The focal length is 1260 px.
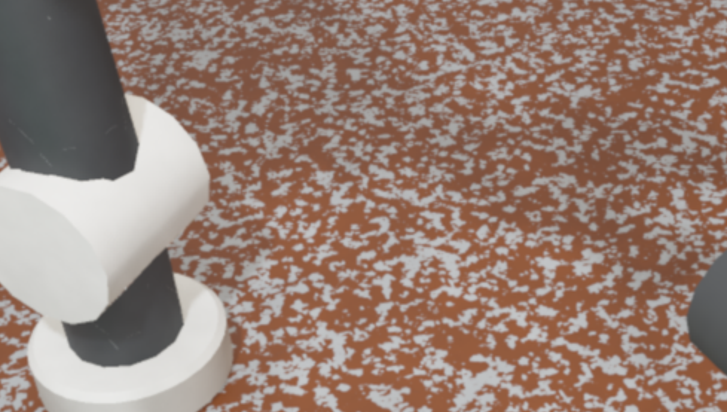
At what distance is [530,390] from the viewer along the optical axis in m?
0.722

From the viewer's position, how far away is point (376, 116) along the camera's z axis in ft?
3.189

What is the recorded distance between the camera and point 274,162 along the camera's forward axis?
0.933 m

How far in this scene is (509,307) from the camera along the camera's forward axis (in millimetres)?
782

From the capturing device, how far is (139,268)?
0.671m

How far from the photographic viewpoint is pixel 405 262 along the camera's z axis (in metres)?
0.827

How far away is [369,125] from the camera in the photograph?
963mm

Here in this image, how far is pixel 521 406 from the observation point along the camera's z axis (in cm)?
71.3
